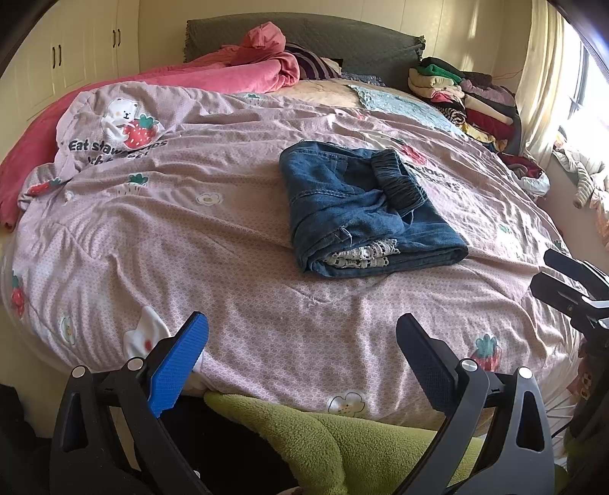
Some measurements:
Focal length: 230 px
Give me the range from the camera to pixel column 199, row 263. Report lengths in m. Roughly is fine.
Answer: ~0.20m.
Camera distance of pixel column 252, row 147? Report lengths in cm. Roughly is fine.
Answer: ~34cm.
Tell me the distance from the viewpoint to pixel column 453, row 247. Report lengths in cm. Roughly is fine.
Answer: ~21cm.
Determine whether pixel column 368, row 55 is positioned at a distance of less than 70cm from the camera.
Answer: No.
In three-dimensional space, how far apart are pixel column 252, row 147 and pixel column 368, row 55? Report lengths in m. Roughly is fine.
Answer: ~1.94m.
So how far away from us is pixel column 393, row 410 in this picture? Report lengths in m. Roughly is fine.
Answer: ~0.15m.
